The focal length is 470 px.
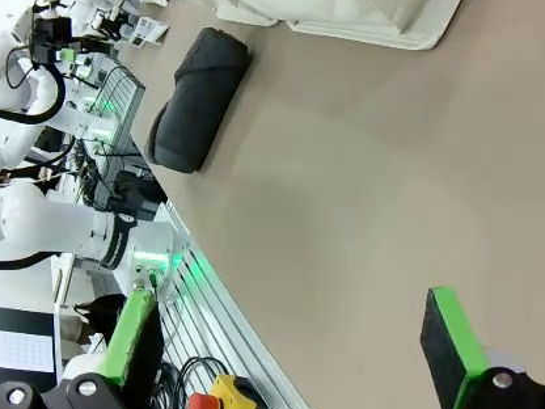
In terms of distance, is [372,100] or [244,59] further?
[244,59]

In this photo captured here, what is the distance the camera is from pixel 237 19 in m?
0.734

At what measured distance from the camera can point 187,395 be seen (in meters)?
0.873

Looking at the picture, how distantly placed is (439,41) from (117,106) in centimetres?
215.5

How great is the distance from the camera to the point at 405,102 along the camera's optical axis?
0.387m

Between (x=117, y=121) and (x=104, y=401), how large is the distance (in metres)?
2.181

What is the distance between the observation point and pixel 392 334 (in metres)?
0.339

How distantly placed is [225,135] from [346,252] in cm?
31.7

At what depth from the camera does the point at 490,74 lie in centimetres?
31.8

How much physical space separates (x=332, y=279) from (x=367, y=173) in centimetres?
9.8

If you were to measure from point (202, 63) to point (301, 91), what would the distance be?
184mm

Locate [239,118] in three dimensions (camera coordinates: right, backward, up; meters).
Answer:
(-0.046, -0.642, 0.117)

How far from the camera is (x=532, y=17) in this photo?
0.292 m

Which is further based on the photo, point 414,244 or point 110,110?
point 110,110

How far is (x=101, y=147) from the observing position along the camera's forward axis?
206.1 centimetres

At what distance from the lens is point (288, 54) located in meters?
0.575

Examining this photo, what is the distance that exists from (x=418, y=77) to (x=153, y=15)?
2.135m

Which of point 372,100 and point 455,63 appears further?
point 372,100

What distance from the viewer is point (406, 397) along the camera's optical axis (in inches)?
12.26

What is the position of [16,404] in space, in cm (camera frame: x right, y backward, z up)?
(-5.5, -8.5, -4.3)

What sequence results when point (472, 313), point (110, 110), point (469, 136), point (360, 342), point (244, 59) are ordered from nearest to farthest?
point (472, 313) < point (469, 136) < point (360, 342) < point (244, 59) < point (110, 110)

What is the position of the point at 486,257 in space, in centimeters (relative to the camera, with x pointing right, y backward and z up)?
(14.0, -28.9, -3.7)

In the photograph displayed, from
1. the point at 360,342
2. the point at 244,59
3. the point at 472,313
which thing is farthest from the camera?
the point at 244,59
